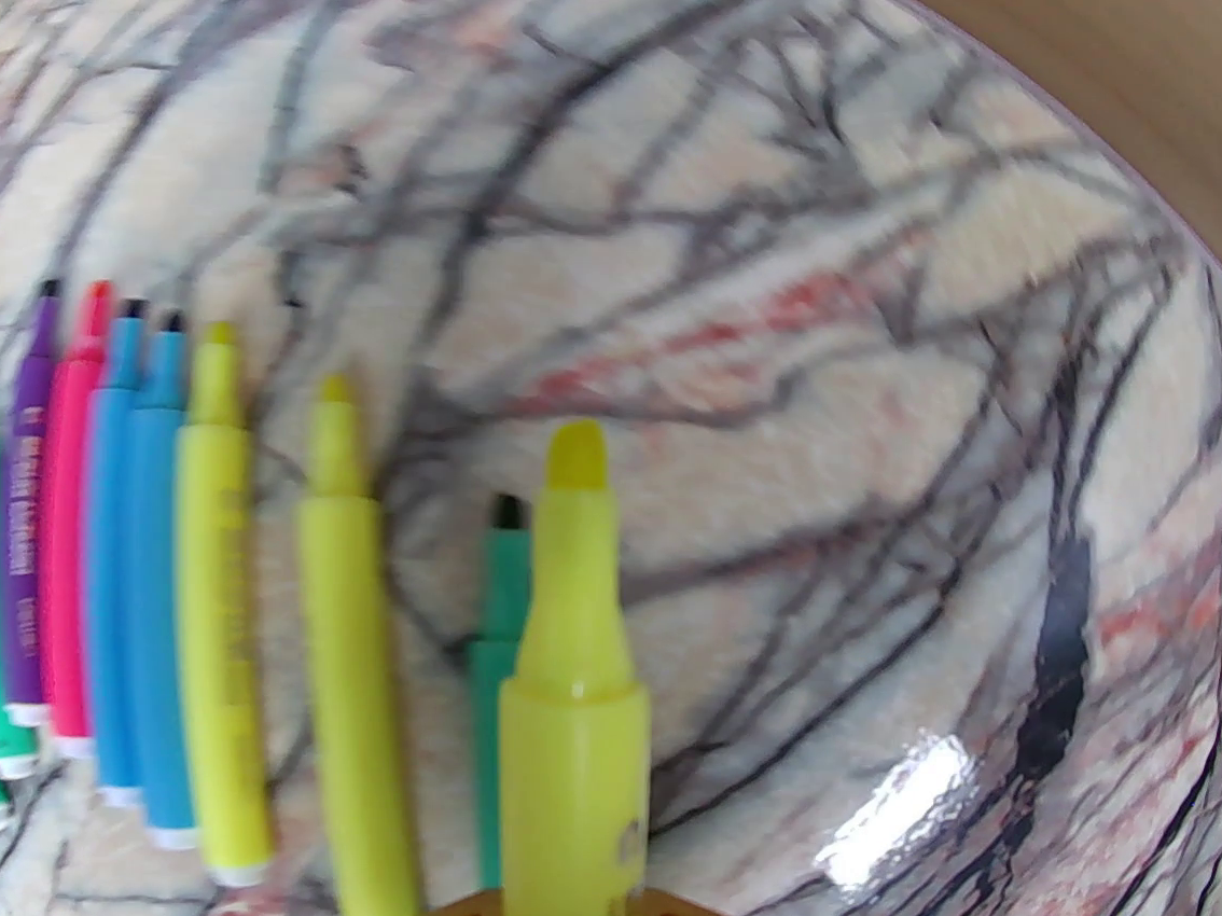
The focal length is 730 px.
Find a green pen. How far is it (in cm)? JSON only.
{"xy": [9, 745], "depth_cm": 13.7}
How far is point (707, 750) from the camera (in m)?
0.127
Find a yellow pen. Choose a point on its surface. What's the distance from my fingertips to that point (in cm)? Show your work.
Where the fingertips would meet: at (591, 864), depth ≈ 9.0 cm
Yellow pen: at (573, 706), depth ≈ 6.2 cm
Forward = object depth − fingertip depth = 6.2 − 9.0 = -2.8 cm
Right of the fingertips ≈ -0.2 cm
Down from the fingertips ≈ -3.1 cm
Total distance = √(forward² + right² + down²) = √((-2.8)² + (-0.2)² + (-3.1)²) = 4.2 cm
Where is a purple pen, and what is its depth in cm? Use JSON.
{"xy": [23, 461], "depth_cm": 14.6}
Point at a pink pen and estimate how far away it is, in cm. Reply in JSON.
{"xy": [80, 369], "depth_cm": 14.5}
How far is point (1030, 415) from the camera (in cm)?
12.5
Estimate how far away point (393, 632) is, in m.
0.138
